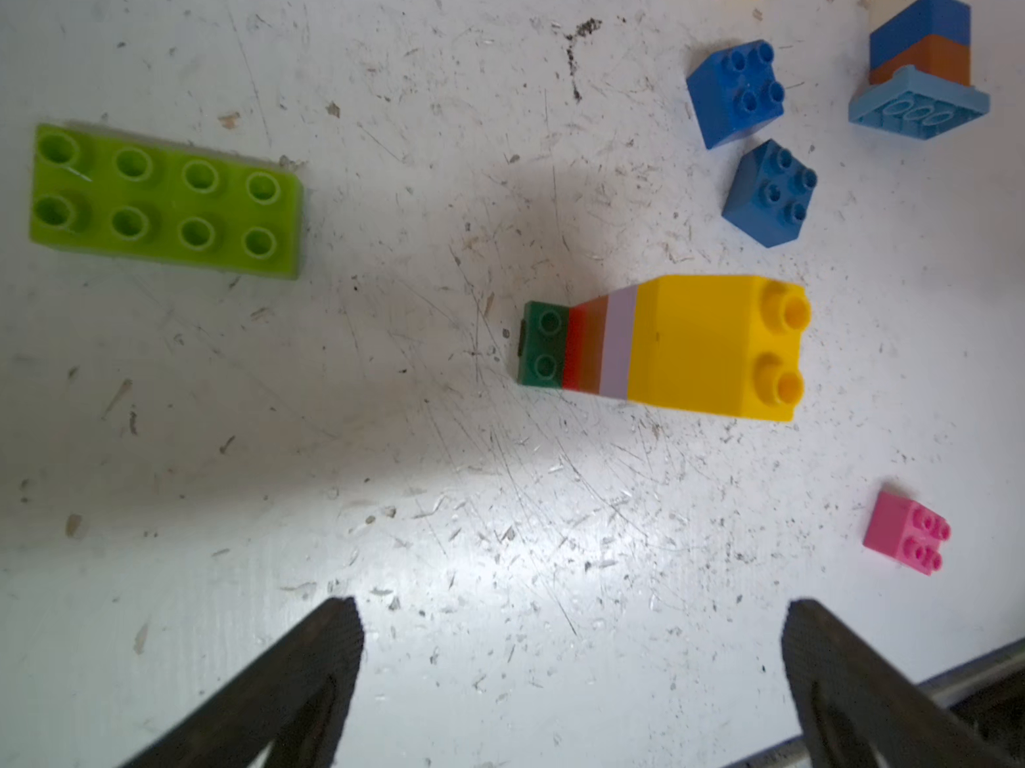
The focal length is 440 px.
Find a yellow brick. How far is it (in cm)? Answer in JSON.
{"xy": [716, 334], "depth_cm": 10.5}
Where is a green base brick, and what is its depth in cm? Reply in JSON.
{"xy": [125, 197], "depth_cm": 12.9}
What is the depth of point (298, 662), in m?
0.07
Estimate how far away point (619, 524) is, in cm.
19.7
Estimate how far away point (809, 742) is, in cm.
8.5
